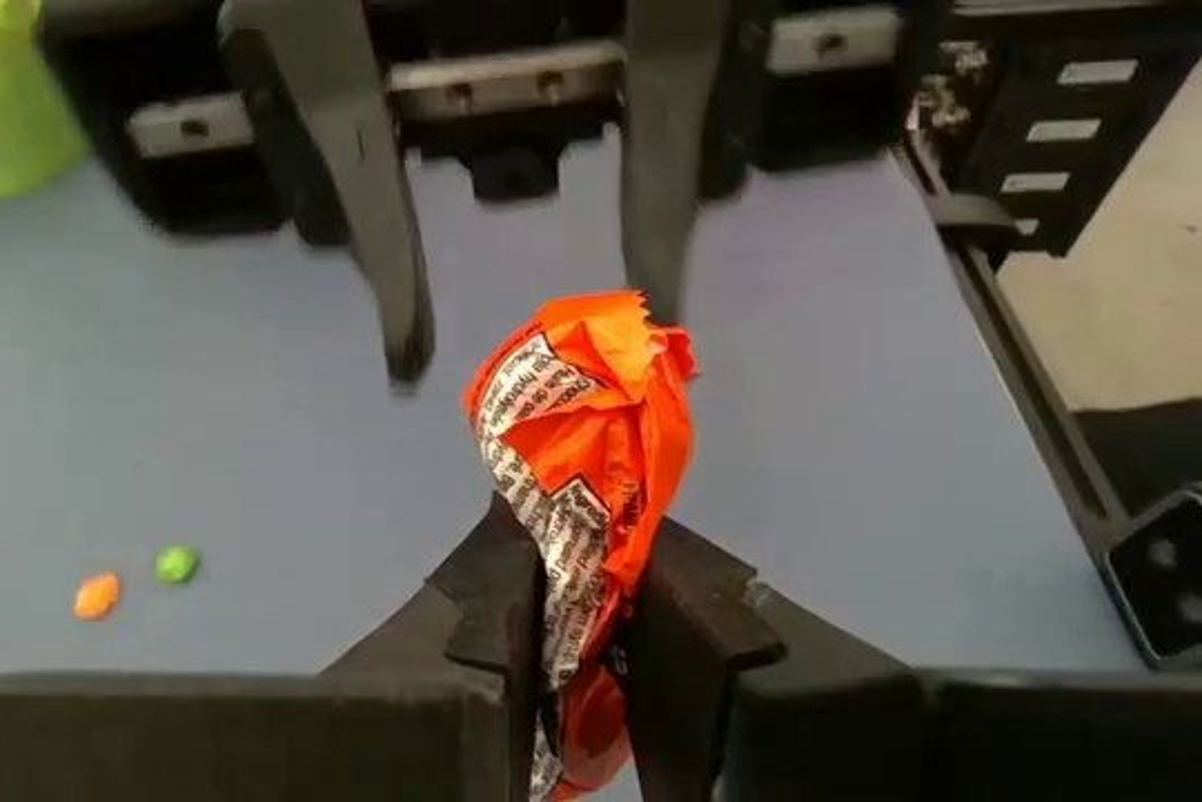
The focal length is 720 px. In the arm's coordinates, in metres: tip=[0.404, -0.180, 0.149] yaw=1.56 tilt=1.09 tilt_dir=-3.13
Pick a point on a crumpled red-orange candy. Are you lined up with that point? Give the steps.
Crumpled red-orange candy: at (579, 502)
Where the gripper would land if it went straight down: (563, 534)
Gap right in the picture ≈ 0.001 m
Gap up in the picture ≈ -0.010 m, ignoring height (the point only appears above the landing spot because of the viewpoint)
Picture right, in the arm's axes = (cos(yaw), sin(yaw)) = (cos(1.56), sin(1.56)) = (0.011, 1.000)
Picture up, in the arm's axes = (-sin(yaw), cos(yaw)) = (-1.000, 0.011)
Move = gap right × picture right + gap up × picture up = 0.001 × (0.011, 1.000) + (-0.010) × (-1.000, 0.011) = (0.010, 0.001) m
Target = tip + move = (0.404, -0.180) + (0.010, 0.001) = (0.414, -0.179) m
Length of the move = √(0.010² + 0.001²) = 0.010 m
Lined up (within 0.02 m)? 0.010 < 0.02, so yes
